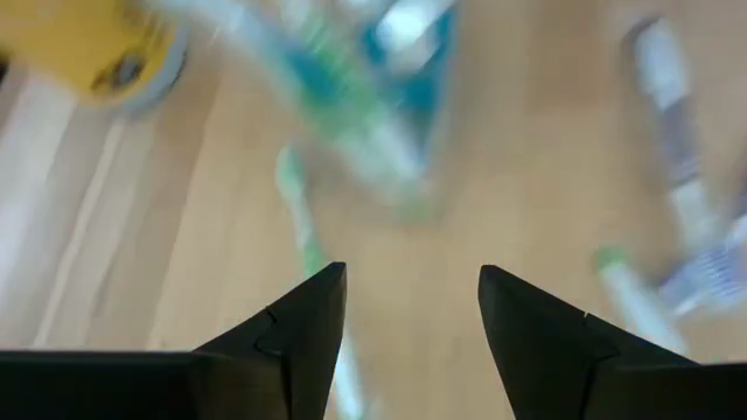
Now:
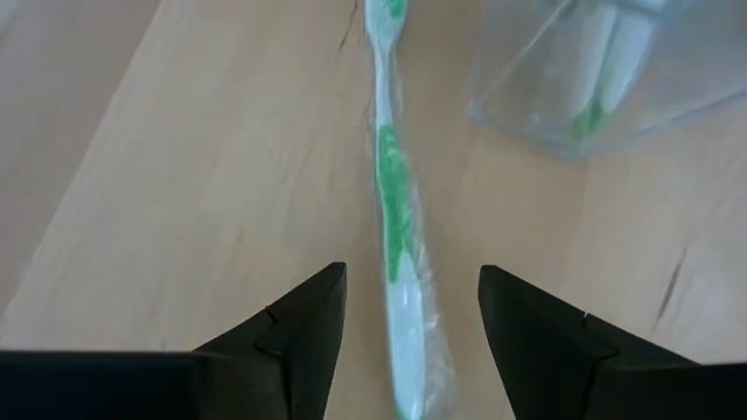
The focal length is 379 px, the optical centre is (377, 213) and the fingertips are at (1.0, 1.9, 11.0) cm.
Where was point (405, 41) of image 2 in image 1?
[315, 193]
